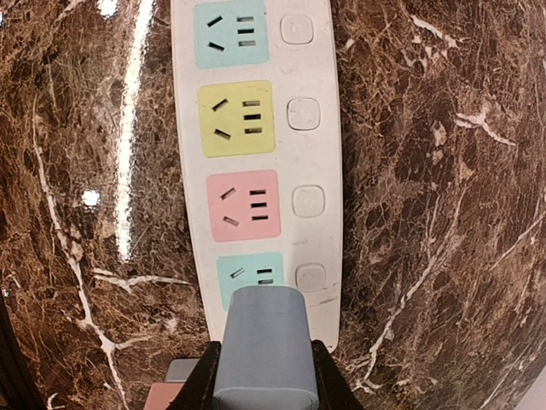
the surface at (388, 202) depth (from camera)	6.9 inches.
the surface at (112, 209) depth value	6.6 inches.
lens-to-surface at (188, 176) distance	5.3 inches.
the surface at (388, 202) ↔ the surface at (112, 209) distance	6.9 inches.
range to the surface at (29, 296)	7.1 inches.
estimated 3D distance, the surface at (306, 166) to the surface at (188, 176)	2.2 inches.
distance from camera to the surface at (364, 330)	7.9 inches.
